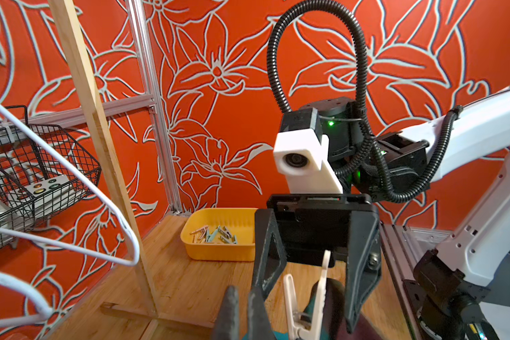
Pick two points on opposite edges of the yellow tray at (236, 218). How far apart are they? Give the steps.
Actual size ≈ 16.7 cm
Opposite edges: (217, 260), (218, 207)
Size in pixels = √((218 − 217)² + (260 − 207)²) = 53 px
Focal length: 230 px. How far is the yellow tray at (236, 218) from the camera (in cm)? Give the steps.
Distance = focal length × actual size ÷ size in pixels = 230 × 16.7 ÷ 53 = 72.5 cm
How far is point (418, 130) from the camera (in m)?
0.281
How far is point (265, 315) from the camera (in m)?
0.076
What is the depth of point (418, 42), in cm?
52.7
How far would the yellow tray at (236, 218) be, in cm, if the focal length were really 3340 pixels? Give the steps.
Distance = focal length × actual size ÷ size in pixels = 3340 × 16.7 ÷ 53 = 1052.4 cm
